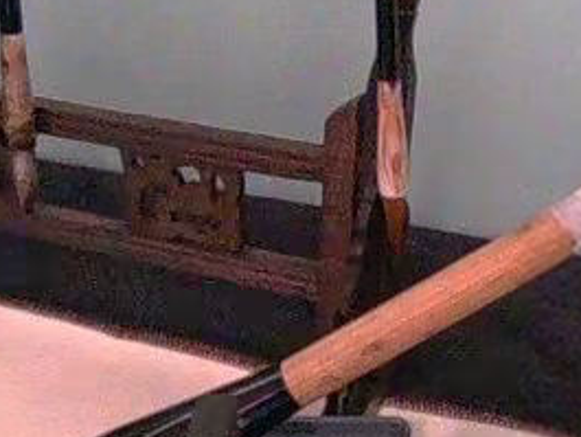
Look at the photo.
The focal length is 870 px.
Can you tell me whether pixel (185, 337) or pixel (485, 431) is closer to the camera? Pixel (485, 431).
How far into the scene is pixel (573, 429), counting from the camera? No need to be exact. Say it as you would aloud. Three hundred twenty-five millimetres.
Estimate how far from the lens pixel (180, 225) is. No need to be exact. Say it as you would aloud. Three hundred thirty-one millimetres.
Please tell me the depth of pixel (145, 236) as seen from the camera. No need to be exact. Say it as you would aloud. Three hundred thirty-nine millimetres.
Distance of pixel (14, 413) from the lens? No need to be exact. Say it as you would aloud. Three hundred thirty-eight millimetres.
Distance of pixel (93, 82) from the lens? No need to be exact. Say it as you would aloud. Five hundred twenty-two millimetres.
